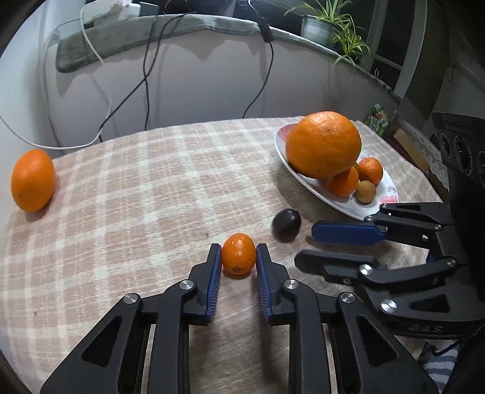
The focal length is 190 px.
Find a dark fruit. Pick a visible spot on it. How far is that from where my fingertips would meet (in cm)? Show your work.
Where the fingertips would meet: pixel (238, 250), depth ≈ 13.1 cm
Dark fruit: pixel (287, 222), depth ≈ 14.4 cm
Forward = object depth - fingertip depth = 14.4 - 13.1 = 1.3 cm
Right of the fingertips ≈ 3.8 cm
Down from the fingertips ≈ -1.9 cm
Distance = √(forward² + right² + down²) = √(1.3² + 3.8² + (-1.9)²) = 4.4 cm
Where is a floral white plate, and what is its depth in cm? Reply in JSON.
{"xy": [349, 205], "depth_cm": 18.9}
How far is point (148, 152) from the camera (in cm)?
20.0
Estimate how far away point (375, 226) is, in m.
0.111
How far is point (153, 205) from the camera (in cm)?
15.4
